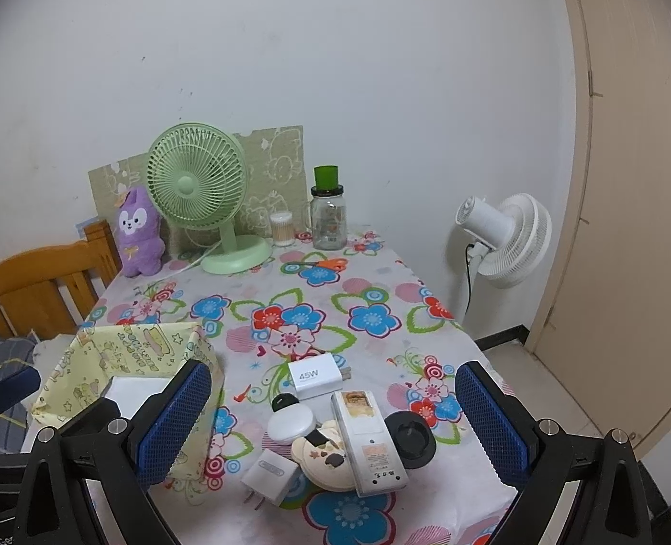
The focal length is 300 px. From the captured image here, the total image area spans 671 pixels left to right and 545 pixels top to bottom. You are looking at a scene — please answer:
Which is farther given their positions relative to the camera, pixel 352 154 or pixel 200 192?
pixel 352 154

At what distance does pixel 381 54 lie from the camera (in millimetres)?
593

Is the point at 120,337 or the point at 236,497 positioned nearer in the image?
the point at 236,497

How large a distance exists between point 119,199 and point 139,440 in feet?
2.496

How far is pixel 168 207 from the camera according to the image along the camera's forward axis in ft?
1.606

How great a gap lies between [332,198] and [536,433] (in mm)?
596

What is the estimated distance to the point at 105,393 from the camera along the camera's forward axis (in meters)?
0.297

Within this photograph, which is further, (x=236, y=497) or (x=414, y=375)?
(x=414, y=375)

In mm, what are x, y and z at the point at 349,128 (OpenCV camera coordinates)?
(35, -361, 679)

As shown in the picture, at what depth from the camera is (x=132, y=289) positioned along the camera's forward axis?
557 millimetres

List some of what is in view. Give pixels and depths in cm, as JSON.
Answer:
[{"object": "black round dish", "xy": [410, 440], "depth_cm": 25.3}, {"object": "white oval case", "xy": [292, 425], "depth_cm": 26.5}, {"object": "white remote", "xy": [367, 439], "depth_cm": 24.1}, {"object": "yellow cartoon-print box", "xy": [95, 372], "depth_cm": 28.7}, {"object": "small white plug", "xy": [268, 474], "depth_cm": 21.7}, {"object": "beige patterned disc", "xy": [322, 459], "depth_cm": 23.3}]

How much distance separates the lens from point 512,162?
0.815 m

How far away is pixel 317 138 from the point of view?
675 millimetres

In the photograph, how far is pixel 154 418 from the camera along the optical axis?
67 mm

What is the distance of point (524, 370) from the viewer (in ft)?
3.732

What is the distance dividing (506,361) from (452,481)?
4.060 ft

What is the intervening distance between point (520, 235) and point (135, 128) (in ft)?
3.337

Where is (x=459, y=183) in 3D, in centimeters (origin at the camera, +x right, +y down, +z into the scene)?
(38.0, -27.3, 81.7)
